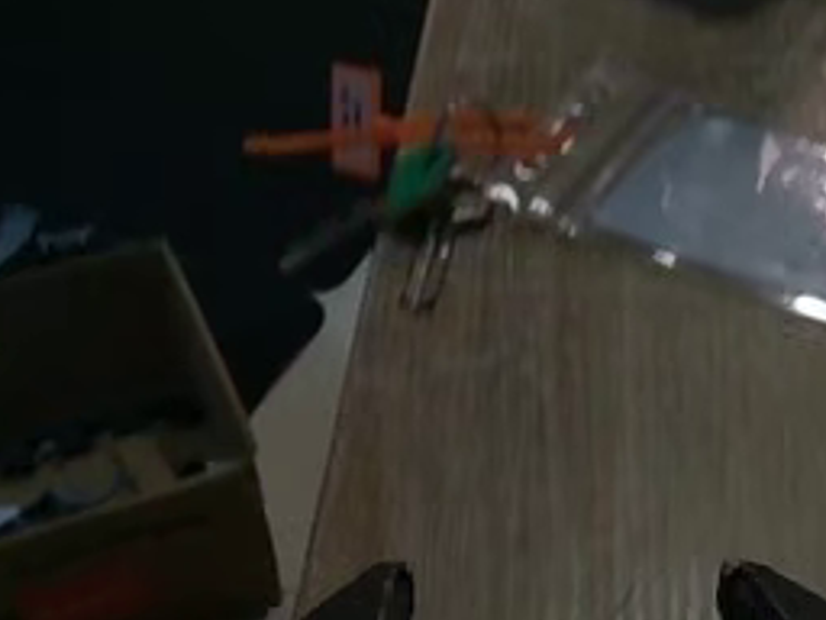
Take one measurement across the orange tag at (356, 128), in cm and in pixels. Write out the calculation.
Physical size ≈ 2.5 cm
Endpoints: (356, 66), (356, 175)
Size in pixels = 175 − 66 = 109 px
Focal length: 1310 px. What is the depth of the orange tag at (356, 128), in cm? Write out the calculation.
Depth = focal length × physical size / size in pixels = 1310 × 2.5 / 109 = 30.0 cm
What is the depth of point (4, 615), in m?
0.928
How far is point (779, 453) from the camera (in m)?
0.233
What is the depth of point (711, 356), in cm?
25.1
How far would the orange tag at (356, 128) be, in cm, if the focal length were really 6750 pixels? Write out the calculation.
Depth = focal length × physical size / size in pixels = 6750 × 2.5 / 109 = 154.8 cm
